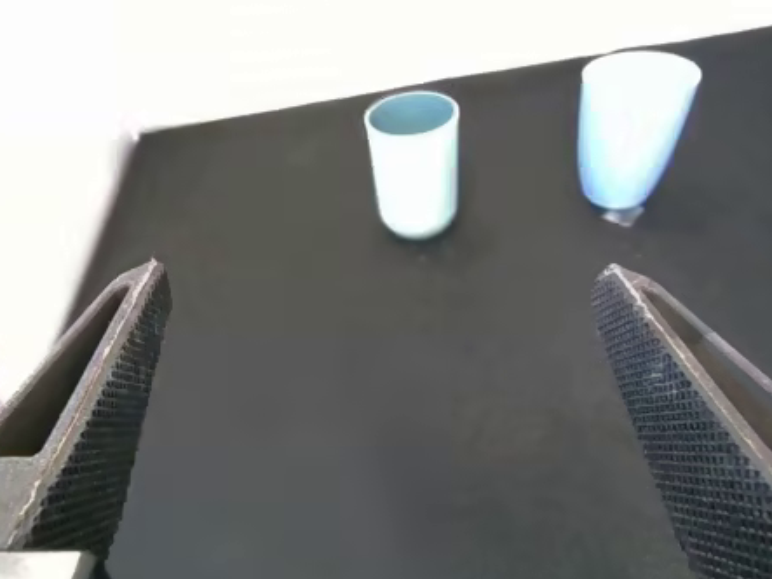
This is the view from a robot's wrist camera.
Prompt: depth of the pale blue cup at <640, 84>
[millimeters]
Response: It's about 430 millimeters away.

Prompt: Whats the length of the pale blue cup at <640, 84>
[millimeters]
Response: 117 millimeters or so.

